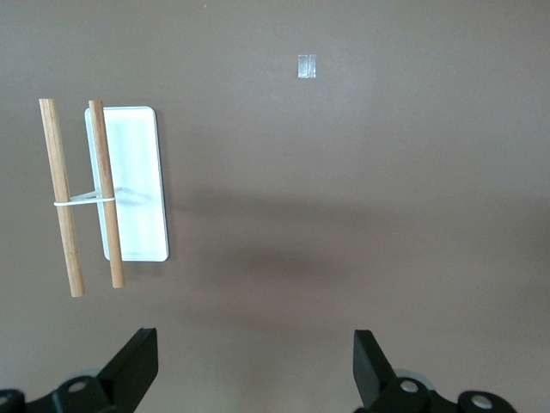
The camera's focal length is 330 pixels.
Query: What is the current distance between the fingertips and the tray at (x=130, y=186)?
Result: 0.424 m
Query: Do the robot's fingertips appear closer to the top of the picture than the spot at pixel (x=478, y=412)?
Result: yes
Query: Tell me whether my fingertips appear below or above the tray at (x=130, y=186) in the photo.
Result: below
